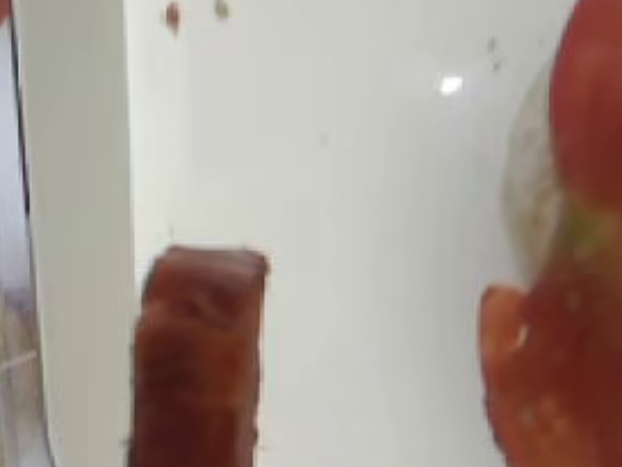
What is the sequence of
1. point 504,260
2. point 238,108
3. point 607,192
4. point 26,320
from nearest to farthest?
point 607,192, point 504,260, point 238,108, point 26,320

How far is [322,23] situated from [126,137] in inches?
2.69

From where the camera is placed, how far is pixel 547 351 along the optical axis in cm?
17.0

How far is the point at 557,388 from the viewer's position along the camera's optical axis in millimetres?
170

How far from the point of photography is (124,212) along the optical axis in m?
0.26

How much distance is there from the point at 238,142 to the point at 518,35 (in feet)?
0.23

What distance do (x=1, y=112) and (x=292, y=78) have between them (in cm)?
7.2

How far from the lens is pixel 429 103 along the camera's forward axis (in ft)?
0.64

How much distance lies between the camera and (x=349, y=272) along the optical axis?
0.724ft

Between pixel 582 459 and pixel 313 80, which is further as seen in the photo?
pixel 313 80

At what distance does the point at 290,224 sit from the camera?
0.750 ft

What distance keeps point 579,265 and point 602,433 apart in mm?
25

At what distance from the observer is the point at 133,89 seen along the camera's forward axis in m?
0.25

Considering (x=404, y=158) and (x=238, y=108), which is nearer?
(x=404, y=158)

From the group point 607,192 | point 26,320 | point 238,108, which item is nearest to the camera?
point 607,192

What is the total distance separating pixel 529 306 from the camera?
17.3 cm

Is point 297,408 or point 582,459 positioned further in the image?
point 297,408

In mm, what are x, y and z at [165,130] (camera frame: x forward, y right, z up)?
(248, -33, 23)

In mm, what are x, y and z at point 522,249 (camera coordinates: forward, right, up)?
(174, 32, -3)

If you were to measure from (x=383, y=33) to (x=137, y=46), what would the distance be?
70 millimetres

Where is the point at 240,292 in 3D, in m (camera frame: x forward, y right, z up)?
(0.102, -0.007, -0.005)

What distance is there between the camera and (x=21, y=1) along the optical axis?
0.23 meters

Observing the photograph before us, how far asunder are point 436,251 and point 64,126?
0.305 feet
